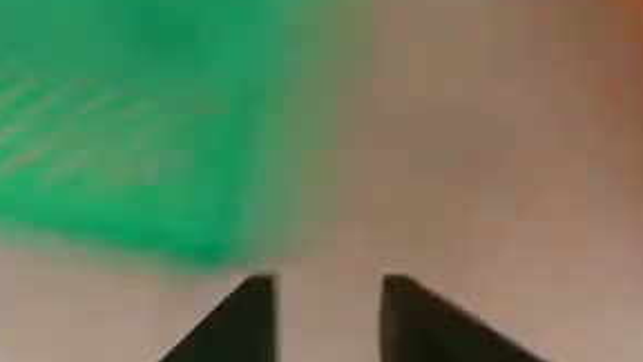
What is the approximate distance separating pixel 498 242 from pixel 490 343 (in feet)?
0.183

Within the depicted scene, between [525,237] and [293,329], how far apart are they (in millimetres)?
48

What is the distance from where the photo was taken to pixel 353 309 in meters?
0.142

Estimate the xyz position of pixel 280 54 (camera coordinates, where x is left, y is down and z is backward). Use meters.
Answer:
(0.008, -0.023, -0.133)

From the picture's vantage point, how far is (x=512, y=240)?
13.8 cm

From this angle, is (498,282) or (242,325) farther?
(498,282)

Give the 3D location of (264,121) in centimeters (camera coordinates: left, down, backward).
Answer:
(1.1, -1.1, -13.6)

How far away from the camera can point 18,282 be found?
0.473 ft

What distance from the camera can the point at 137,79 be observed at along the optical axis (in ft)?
0.444

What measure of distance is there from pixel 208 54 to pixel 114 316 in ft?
0.185

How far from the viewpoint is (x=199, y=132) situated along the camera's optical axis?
136mm

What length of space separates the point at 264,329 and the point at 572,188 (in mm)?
74

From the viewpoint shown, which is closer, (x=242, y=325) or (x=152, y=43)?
(x=242, y=325)

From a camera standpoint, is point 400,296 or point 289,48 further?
point 289,48

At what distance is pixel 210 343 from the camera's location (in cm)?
8.0

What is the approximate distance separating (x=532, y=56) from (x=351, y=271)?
0.168ft

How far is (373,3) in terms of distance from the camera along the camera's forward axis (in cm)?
13.1

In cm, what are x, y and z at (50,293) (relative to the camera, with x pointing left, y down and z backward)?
(5.6, 2.3, -14.4)

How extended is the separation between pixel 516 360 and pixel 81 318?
97 mm

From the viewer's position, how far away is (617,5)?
5.08 inches

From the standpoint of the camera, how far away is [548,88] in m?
0.132
